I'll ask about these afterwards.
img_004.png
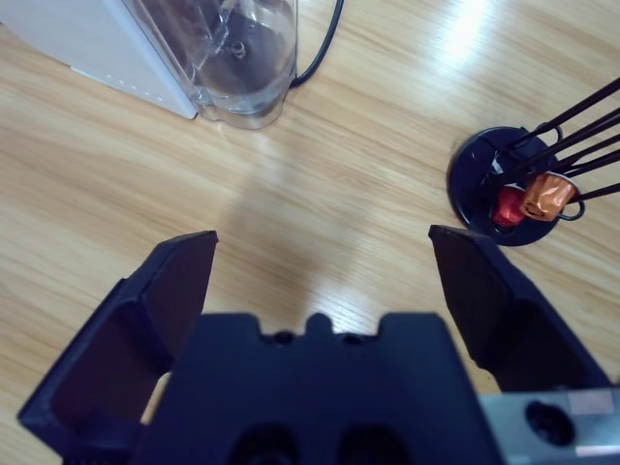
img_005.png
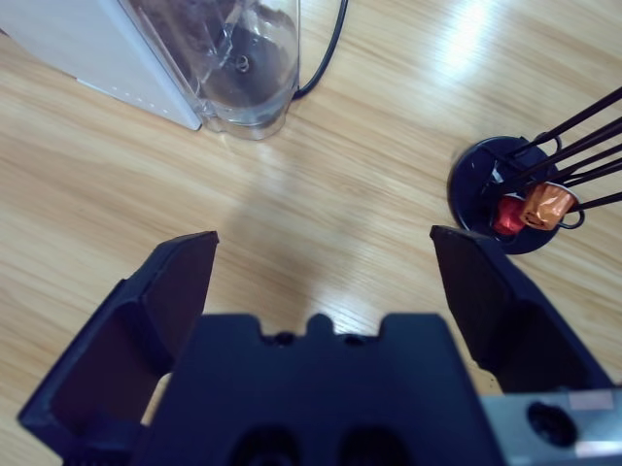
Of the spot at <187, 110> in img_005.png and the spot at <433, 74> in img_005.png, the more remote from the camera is the spot at <433, 74> in img_005.png.
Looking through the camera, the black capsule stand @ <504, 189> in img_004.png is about 23.3 centimeters away.
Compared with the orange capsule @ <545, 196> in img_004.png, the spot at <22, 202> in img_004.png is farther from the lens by 4.8 centimeters.
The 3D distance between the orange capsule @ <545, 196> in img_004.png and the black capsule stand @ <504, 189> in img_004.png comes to 4.0 centimeters.
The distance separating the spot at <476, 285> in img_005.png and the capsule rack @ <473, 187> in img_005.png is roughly 20.6 centimeters.
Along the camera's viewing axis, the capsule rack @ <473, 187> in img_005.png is 26.1 centimeters out.
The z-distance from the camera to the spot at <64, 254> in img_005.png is 24.7 centimeters.
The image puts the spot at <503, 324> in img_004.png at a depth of 7.7 centimeters.
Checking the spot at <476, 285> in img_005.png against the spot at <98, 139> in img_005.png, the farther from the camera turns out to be the spot at <98, 139> in img_005.png.
